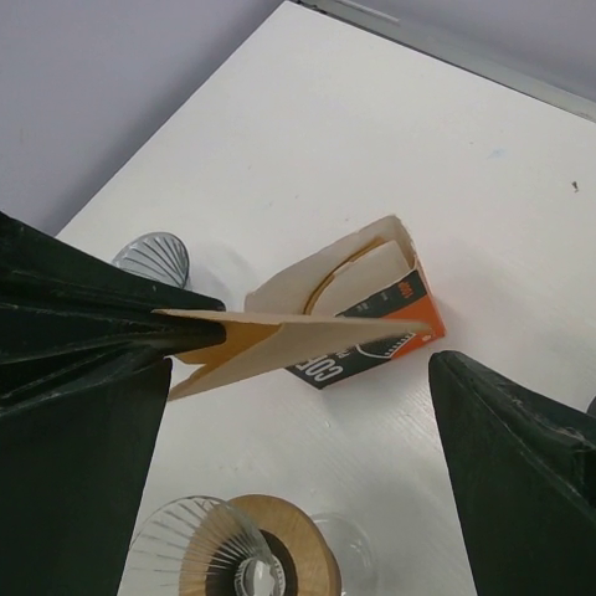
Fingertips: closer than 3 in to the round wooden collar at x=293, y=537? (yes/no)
no
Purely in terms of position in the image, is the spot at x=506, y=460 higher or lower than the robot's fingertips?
lower
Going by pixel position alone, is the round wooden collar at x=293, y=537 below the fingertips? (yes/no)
yes
